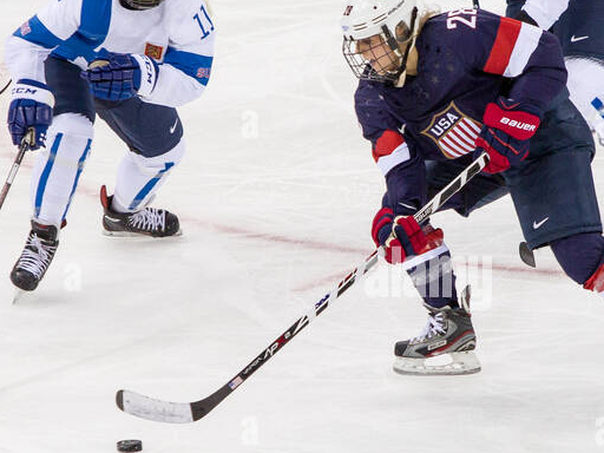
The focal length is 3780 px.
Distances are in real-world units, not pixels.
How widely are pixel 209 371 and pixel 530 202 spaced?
1207 millimetres

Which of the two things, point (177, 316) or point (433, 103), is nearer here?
point (433, 103)

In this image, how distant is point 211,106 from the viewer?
48.6 feet

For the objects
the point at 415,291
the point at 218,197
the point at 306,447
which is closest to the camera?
the point at 306,447

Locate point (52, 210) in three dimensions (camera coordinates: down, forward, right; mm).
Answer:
(-47, 11381, -748)

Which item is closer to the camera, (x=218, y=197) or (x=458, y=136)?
(x=458, y=136)

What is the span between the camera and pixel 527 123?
9248 mm

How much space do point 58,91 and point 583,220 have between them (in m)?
2.47

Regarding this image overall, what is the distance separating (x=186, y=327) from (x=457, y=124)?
177 cm

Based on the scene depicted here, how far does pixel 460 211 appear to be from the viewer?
10145mm

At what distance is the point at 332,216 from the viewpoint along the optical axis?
41.2 feet

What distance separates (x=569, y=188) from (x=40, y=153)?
98.1 inches

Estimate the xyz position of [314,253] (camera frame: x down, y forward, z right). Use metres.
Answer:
(0.08, 11.96, 0.04)

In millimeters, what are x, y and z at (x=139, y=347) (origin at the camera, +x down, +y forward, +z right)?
(342, 10696, -458)

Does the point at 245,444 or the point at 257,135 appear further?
the point at 257,135

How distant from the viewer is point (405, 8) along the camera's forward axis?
910 centimetres

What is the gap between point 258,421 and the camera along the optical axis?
31.5 feet

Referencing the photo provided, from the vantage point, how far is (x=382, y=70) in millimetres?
9177

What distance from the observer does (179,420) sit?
9.37 m

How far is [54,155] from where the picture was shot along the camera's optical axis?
447 inches

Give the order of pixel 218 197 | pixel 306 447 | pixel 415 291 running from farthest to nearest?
pixel 218 197 → pixel 415 291 → pixel 306 447

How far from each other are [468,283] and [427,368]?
129 centimetres

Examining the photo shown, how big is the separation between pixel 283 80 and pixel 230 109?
546 mm
